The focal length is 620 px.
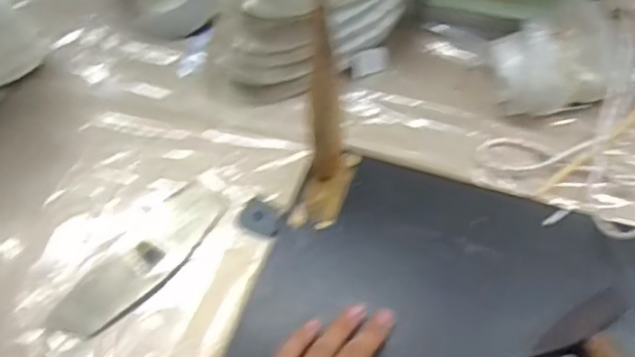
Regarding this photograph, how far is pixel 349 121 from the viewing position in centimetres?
57.2

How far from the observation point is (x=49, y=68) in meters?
0.624

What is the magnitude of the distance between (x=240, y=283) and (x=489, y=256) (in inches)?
7.66

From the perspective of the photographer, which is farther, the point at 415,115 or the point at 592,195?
the point at 415,115

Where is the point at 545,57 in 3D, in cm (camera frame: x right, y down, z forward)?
(20.0, -10.7, 53.4)

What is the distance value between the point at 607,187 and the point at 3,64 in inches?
21.63

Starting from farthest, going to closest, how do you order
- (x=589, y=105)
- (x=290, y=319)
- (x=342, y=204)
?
(x=589, y=105), (x=342, y=204), (x=290, y=319)

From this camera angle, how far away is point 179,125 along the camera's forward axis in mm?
588

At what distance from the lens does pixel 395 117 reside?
57.4 cm

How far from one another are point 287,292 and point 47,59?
36.2cm

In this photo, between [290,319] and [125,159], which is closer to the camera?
[290,319]

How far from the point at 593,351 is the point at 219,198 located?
312 mm

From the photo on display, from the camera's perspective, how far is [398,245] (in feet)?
1.593

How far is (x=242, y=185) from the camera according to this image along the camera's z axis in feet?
1.778

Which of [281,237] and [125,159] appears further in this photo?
[125,159]

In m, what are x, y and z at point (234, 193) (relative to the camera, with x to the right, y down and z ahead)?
(-0.072, 0.013, 0.538)

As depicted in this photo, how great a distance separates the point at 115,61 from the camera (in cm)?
62.5

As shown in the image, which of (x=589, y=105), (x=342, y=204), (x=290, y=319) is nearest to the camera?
(x=290, y=319)

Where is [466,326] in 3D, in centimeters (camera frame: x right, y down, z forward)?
(10.8, 10.7, 44.5)

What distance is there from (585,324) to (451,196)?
14.0 cm

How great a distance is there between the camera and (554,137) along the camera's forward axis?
1.801ft

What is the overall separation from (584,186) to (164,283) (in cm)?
35.5

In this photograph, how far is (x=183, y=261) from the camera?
50.3cm
